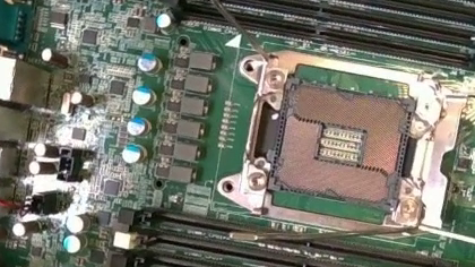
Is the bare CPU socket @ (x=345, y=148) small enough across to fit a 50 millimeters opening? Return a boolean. false
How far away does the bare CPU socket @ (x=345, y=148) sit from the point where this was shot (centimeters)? 20.5
